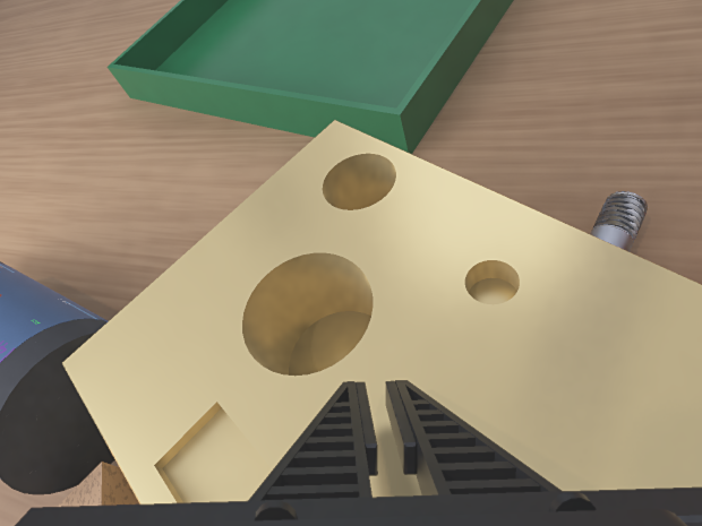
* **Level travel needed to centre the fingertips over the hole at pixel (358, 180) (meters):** 0.088
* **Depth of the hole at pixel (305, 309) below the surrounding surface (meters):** 0.043
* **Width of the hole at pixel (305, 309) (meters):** 0.044
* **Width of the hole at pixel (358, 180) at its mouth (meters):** 0.029
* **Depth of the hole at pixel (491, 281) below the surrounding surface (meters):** 0.010
